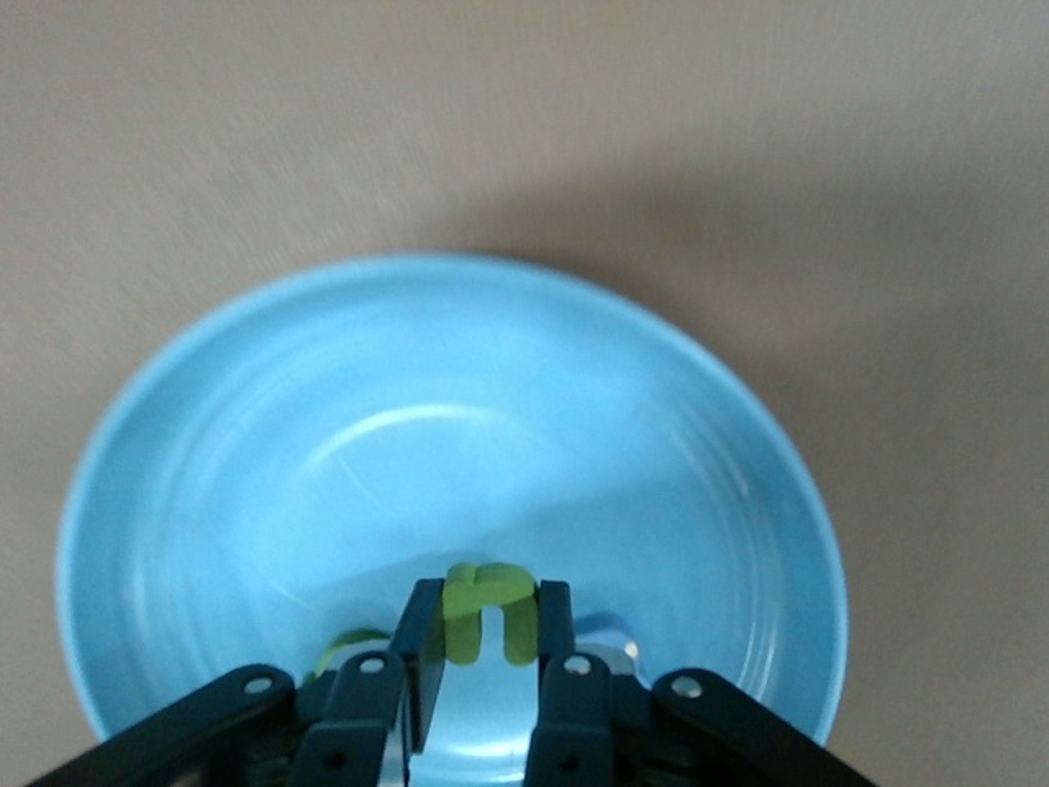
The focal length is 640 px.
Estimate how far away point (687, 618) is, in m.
0.18
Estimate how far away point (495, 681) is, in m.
0.19
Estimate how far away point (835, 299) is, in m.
0.16
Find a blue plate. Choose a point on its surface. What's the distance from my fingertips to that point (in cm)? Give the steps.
Where the fingertips would meet: at (489, 640), depth: about 16.4 cm
Blue plate: at (372, 425), depth: about 17.0 cm
Forward = object depth - fingertip depth = 17.0 - 16.4 = 0.6 cm
Right of the fingertips: about -3.2 cm
Down from the fingertips: about -5.6 cm
Total distance = sqrt(forward^2 + right^2 + down^2) = sqrt(0.6^2 + (-3.2)^2 + (-5.6)^2) = 6.5 cm
